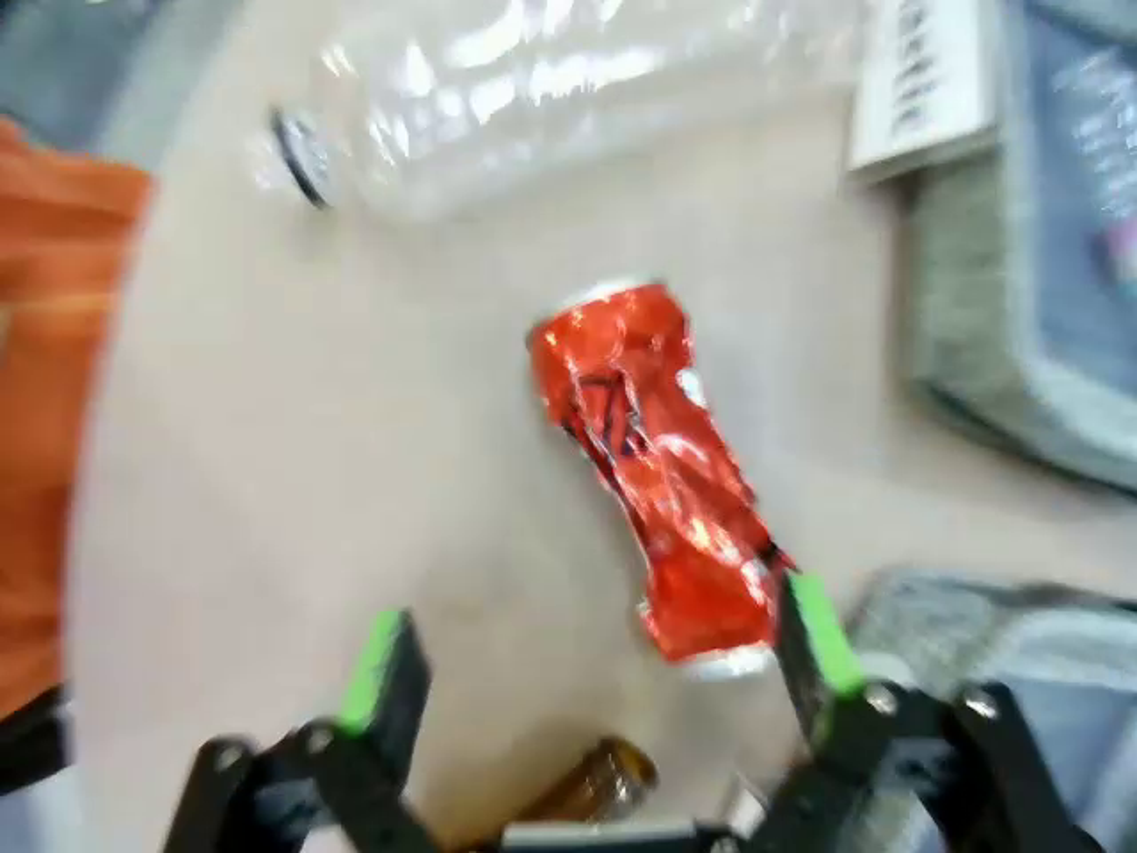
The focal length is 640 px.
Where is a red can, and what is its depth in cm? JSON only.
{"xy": [658, 482], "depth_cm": 19.3}
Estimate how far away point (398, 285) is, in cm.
24.1
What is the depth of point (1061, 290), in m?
0.20
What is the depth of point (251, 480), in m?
0.24
